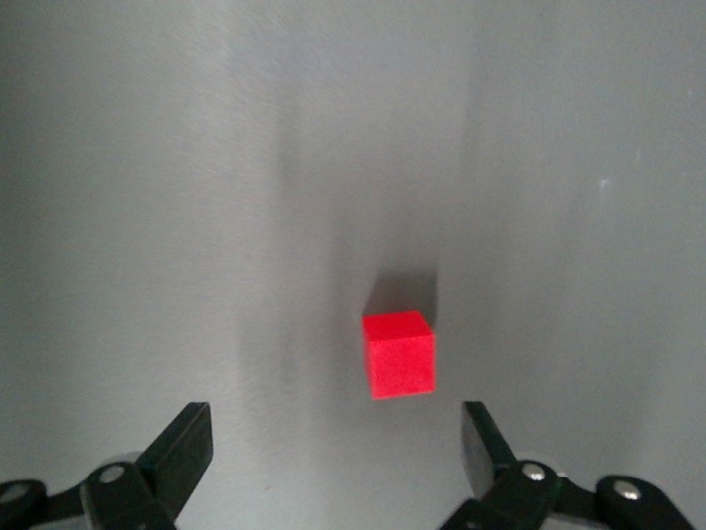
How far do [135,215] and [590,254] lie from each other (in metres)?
0.27

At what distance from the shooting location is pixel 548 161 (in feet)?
0.80

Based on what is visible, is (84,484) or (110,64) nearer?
(84,484)

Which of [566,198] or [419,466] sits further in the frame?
[419,466]

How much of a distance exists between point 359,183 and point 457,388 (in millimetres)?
149

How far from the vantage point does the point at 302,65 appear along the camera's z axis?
0.704 feet

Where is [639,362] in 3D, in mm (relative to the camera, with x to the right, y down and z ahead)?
(196, 67, 293)

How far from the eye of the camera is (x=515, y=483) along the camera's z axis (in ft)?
0.33

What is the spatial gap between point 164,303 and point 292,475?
0.471 feet

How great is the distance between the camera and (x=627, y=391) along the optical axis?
29.9 centimetres

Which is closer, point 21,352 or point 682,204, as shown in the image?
point 21,352

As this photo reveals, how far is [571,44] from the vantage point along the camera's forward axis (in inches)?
8.94

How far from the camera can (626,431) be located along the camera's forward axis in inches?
12.18

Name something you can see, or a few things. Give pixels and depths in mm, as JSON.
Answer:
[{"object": "red cube", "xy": [398, 352], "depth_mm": 229}]

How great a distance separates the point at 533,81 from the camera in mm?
230

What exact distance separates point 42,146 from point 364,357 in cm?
20.7

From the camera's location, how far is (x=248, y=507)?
0.29 metres

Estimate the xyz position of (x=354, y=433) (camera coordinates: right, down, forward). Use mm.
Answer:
(-1, 110, 282)
